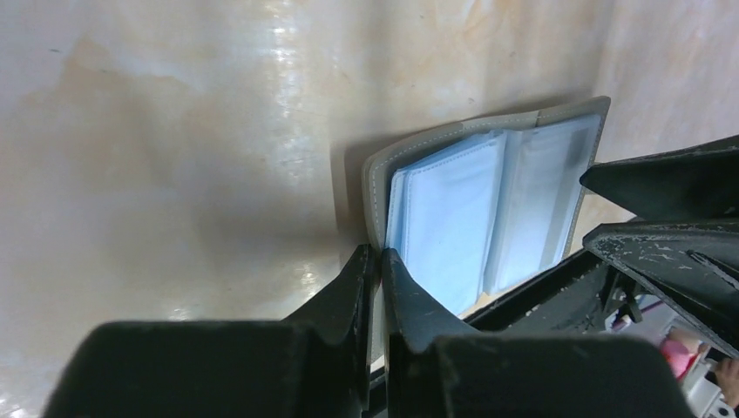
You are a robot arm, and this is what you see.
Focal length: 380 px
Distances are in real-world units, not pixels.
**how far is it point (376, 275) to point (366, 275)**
4 millimetres

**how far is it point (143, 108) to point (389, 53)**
76 millimetres

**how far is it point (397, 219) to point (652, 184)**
134 millimetres

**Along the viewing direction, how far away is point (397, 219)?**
146 millimetres

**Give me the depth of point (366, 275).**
112 millimetres

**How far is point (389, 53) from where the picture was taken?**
126 millimetres

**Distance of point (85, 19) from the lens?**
80 millimetres

